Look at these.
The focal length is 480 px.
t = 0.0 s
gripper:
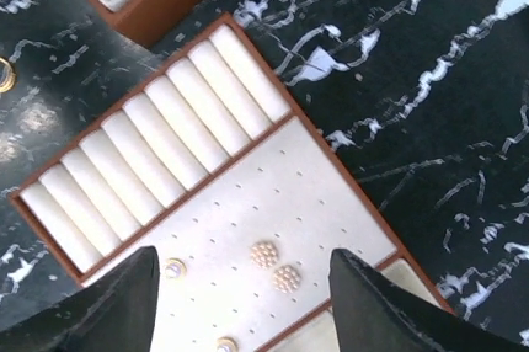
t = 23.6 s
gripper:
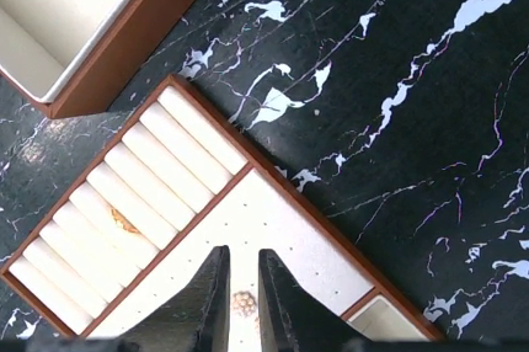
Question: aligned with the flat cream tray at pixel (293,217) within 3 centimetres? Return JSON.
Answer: {"answer": false}

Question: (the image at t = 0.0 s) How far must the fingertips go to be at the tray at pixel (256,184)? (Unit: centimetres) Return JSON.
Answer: {"answer_cm": 10.6}

